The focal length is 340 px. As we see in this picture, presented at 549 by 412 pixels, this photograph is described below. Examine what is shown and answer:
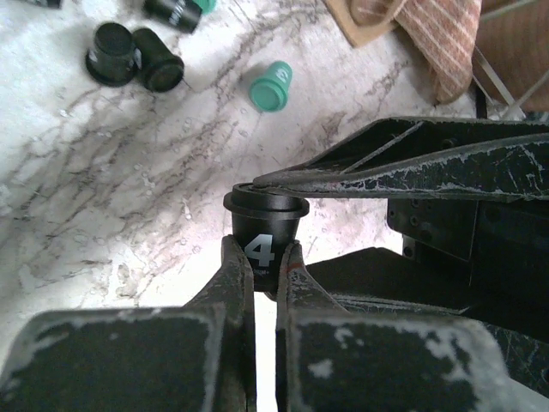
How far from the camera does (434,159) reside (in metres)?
0.115

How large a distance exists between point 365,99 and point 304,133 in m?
0.102

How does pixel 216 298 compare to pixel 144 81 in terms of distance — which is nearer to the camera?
pixel 216 298

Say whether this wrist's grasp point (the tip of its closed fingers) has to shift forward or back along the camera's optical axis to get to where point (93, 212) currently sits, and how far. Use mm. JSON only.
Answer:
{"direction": "forward", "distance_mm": 93}

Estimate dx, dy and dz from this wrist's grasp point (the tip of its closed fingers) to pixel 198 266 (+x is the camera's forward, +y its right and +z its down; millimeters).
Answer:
(118, -54, 29)

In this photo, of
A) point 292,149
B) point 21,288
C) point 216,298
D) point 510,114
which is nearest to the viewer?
point 216,298

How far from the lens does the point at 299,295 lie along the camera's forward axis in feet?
0.281

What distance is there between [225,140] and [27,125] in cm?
14.6

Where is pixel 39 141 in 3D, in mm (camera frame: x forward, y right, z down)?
(236, -167, -47)

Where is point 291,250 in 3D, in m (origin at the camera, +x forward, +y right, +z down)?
(0.127, 0.006, 0.016)

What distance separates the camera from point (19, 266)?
21.8 cm

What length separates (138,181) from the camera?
26.0cm

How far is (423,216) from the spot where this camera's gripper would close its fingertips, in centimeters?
8.2

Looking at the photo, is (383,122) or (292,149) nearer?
(383,122)

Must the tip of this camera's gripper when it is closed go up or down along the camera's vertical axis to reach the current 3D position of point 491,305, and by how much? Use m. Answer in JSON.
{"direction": "down", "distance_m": 0.021}

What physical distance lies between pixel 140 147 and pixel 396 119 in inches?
7.71

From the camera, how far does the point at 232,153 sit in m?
0.299

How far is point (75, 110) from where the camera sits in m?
0.250

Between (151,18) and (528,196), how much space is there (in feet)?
1.007

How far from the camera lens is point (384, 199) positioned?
0.367m

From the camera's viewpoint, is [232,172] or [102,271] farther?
[232,172]

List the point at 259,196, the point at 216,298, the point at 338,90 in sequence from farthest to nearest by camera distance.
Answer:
the point at 338,90 > the point at 259,196 > the point at 216,298

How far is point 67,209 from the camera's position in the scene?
9.29 inches

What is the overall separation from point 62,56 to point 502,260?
1.023 feet

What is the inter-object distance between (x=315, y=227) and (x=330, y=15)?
0.820 feet

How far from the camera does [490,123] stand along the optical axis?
0.126 metres

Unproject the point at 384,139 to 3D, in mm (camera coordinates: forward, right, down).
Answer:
(163, 54, -33)
